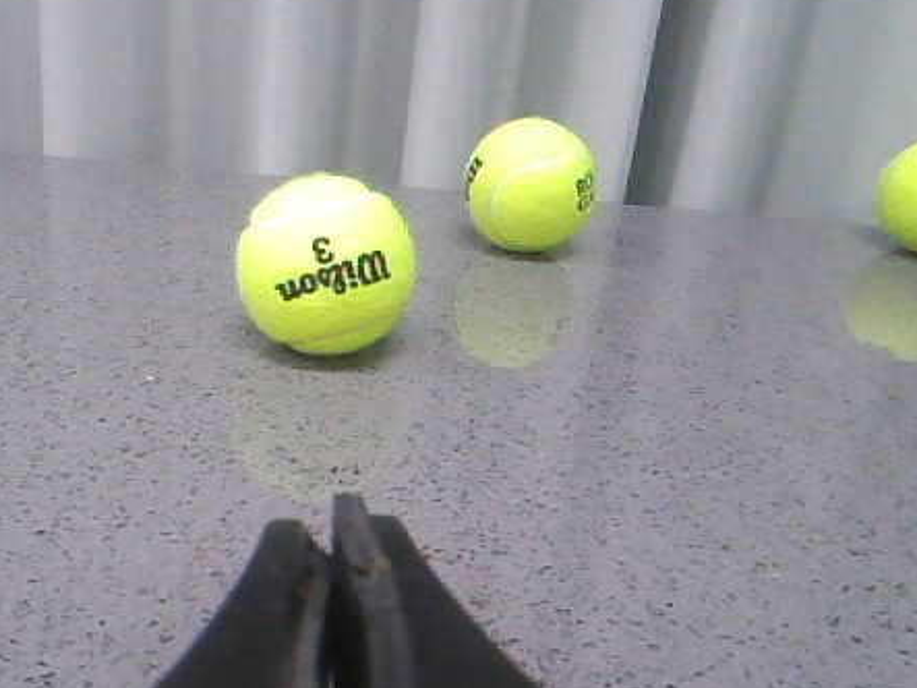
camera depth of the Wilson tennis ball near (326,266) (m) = 0.349
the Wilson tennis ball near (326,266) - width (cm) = 6.4
